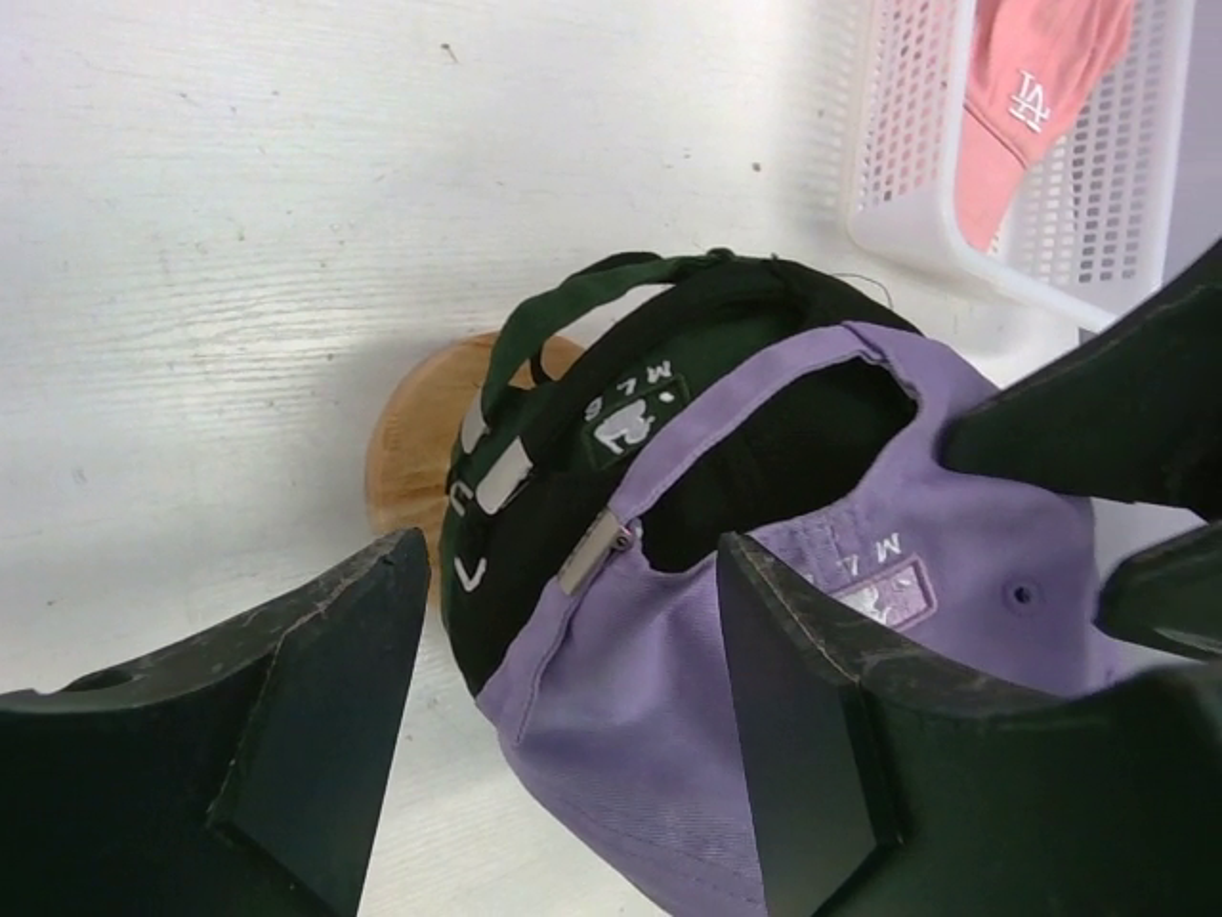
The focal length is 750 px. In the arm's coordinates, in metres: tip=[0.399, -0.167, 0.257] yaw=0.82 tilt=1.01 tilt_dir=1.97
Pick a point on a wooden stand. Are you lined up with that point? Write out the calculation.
Wooden stand: pixel (422, 415)
Going straight down, the gripper lands at: (312, 501)
Gap right in the picture ≈ 0.047 m
Gap up in the picture ≈ 0.041 m
Picture right, in the arm's axes = (cos(yaw), sin(yaw)) = (cos(0.82), sin(0.82)) = (0.682, 0.731)
Picture up, in the arm's axes = (-sin(yaw), cos(yaw)) = (-0.731, 0.682)
Move = gap right · picture right + gap up · picture up = 0.047 · (0.682, 0.731) + 0.041 · (-0.731, 0.682) = (0.002, 0.062) m
Target = tip + move = (0.399, -0.167) + (0.002, 0.062) = (0.401, -0.105) m
Distance to move = √(0.002² + 0.062²) = 0.062 m
Lined up (within 0.02 m)? 0.062 ≥ 0.02, so no
